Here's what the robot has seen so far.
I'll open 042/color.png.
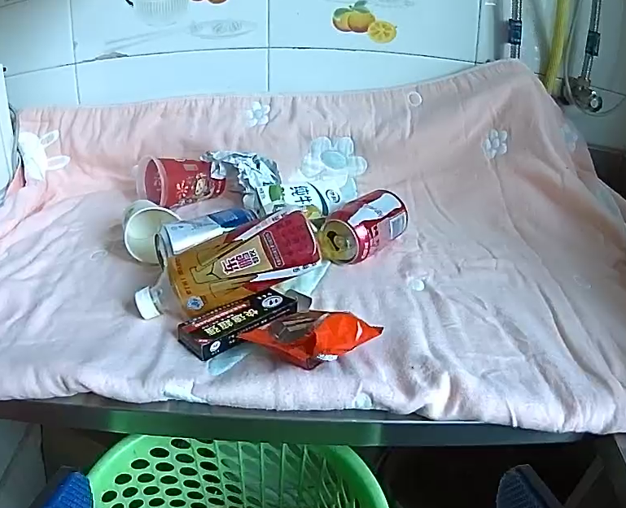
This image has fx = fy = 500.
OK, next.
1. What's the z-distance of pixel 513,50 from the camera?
around 708 mm
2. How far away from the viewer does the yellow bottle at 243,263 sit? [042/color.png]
around 458 mm
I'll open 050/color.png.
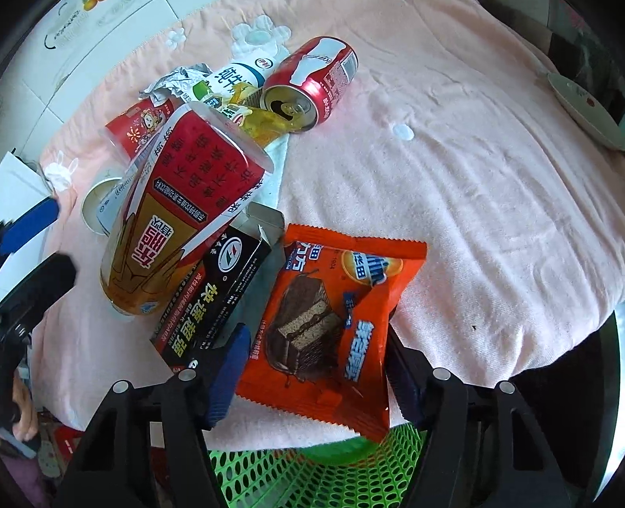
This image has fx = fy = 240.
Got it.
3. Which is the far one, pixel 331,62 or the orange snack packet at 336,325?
pixel 331,62
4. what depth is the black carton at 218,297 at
around 138 mm
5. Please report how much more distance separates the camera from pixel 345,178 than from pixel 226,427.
around 60 mm
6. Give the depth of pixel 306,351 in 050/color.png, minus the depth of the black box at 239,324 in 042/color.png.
-339 mm
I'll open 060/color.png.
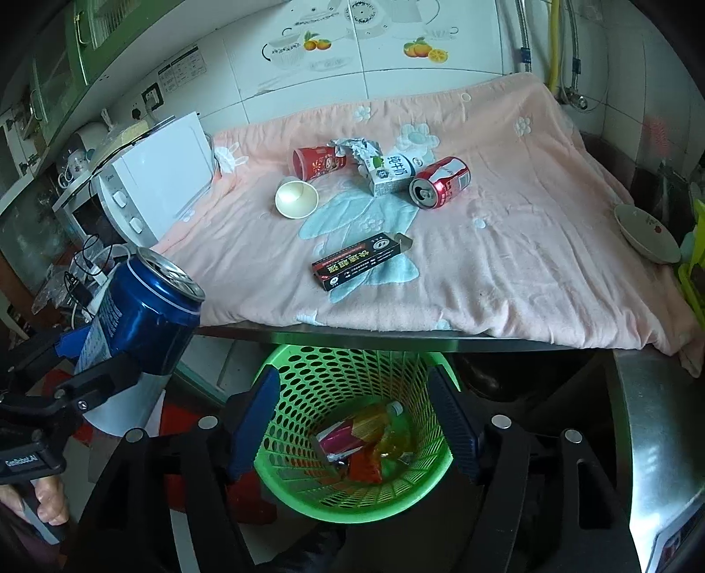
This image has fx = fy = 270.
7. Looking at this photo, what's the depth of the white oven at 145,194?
around 415 mm
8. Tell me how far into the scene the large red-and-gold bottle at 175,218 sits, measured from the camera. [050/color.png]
around 110 mm
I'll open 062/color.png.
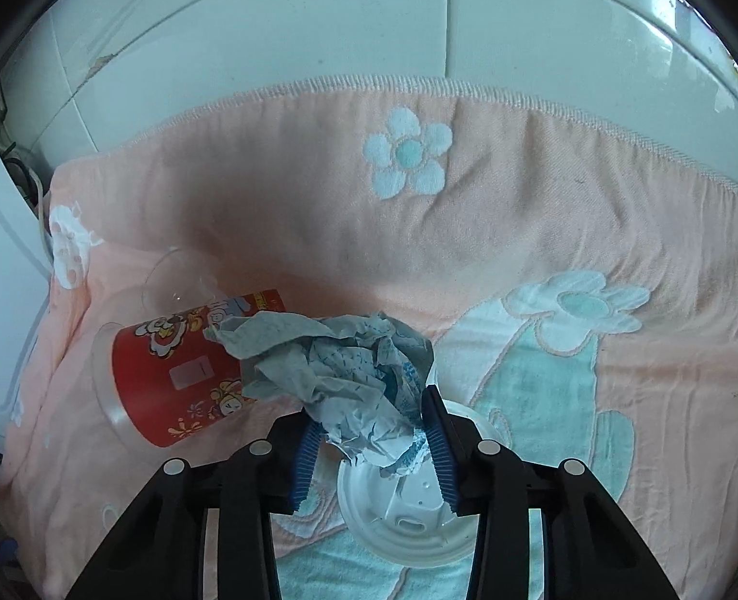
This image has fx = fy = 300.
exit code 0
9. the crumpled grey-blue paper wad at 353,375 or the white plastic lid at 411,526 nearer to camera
the crumpled grey-blue paper wad
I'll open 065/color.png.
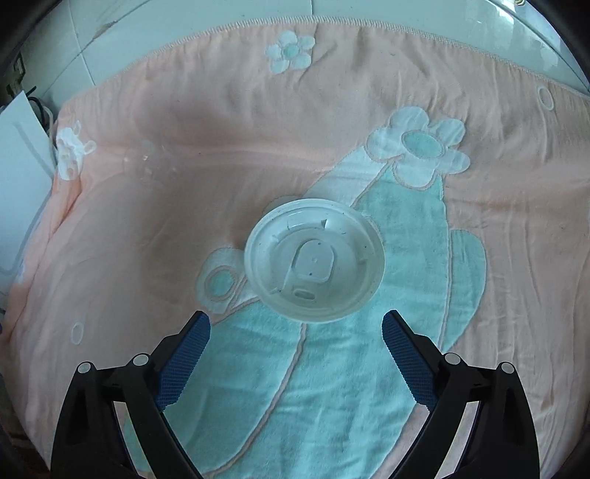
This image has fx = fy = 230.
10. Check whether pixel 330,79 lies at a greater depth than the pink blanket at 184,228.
no
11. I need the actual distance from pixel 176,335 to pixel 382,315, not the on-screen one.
around 127 mm
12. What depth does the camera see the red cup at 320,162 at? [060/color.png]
around 519 mm
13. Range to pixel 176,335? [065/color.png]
around 86 mm
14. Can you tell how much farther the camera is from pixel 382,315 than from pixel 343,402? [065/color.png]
around 27 mm
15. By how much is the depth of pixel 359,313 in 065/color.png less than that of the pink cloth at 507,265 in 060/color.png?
165 mm
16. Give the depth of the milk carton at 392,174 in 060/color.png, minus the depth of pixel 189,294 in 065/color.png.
275 mm
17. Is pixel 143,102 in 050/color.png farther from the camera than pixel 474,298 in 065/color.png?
yes
